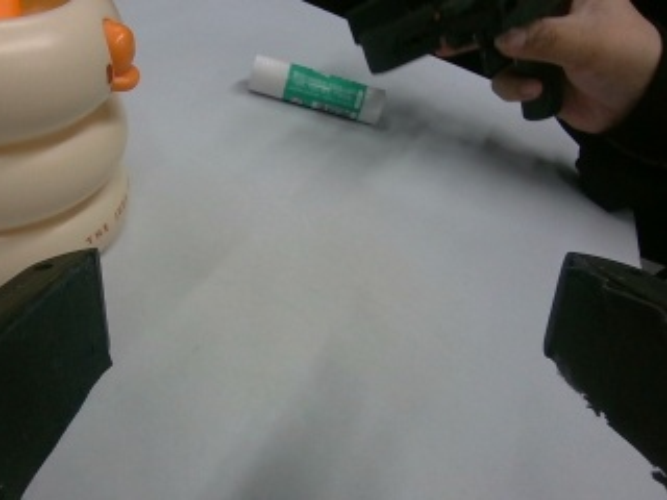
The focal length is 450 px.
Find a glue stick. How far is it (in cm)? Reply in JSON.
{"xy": [288, 82], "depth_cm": 31.7}
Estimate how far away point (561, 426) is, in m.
0.19
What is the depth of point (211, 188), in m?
0.24
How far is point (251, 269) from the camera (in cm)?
21.1
